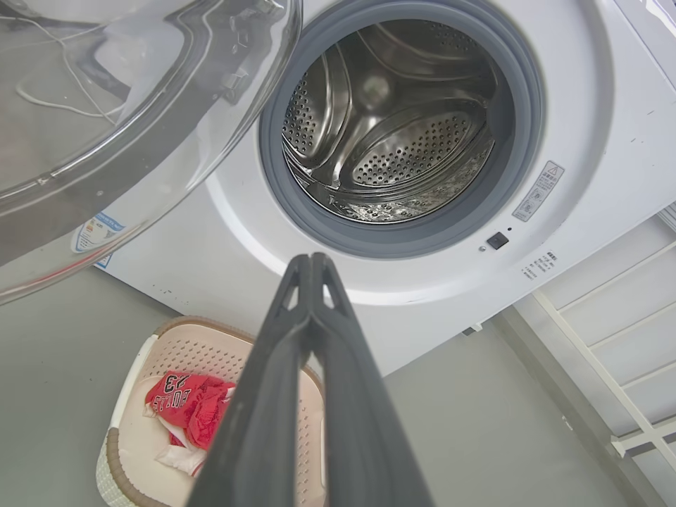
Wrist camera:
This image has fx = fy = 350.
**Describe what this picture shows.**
A gripper points toward a white front-loading washing machine, with a pale basket holding red and white clothing on the grey floor beside it.

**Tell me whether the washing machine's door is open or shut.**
The washing machine's door is open.

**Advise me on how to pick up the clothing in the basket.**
Pinch a raised fold and lift gently.

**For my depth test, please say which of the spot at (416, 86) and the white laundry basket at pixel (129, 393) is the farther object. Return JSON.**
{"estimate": "spot at (416, 86)"}

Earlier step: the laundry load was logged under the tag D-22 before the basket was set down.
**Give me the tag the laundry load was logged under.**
The laundry load was logged under the tag D-22.

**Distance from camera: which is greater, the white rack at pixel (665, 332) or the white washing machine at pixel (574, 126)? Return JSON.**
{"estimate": "white rack"}

